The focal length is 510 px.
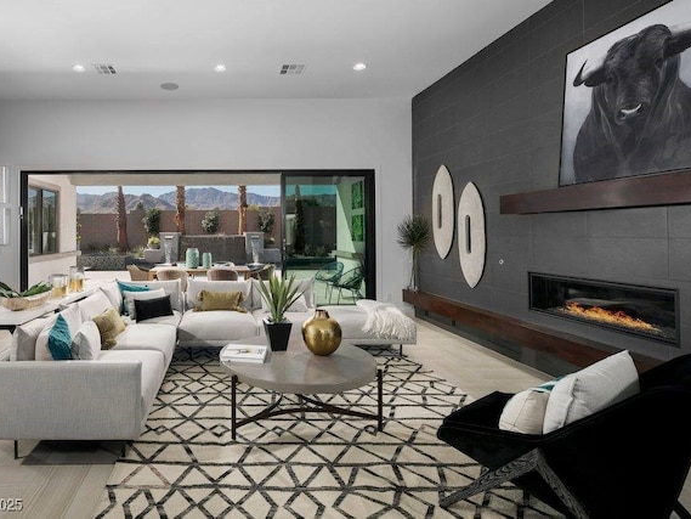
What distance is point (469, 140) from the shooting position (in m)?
5.79

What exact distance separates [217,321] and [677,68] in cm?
406

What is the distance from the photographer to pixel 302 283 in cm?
566

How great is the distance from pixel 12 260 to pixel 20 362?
538 centimetres

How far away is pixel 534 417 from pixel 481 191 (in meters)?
3.80

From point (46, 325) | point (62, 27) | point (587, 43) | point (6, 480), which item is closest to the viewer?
point (6, 480)

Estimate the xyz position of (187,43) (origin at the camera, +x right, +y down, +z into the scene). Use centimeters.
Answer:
(-160, -220, 513)

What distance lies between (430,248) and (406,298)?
83cm

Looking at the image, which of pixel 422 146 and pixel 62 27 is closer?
pixel 62 27

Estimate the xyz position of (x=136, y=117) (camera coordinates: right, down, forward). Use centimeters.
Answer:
(-299, -203, 722)

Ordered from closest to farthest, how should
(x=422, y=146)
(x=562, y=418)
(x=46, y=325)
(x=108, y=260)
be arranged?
(x=562, y=418) → (x=46, y=325) → (x=422, y=146) → (x=108, y=260)

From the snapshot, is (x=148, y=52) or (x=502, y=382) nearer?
(x=502, y=382)

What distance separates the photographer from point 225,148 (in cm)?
733

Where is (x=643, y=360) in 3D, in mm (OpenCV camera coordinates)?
(1928, 653, 3280)

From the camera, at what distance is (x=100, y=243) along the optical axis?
17189mm

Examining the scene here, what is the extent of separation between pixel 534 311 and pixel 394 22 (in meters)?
2.97

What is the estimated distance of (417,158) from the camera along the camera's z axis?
7.37 metres

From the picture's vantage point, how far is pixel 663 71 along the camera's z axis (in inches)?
123

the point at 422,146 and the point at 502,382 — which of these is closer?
the point at 502,382

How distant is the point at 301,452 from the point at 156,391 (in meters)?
1.14

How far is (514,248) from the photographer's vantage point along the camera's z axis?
4916mm

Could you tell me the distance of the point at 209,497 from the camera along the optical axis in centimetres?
236

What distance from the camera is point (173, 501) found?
233 cm
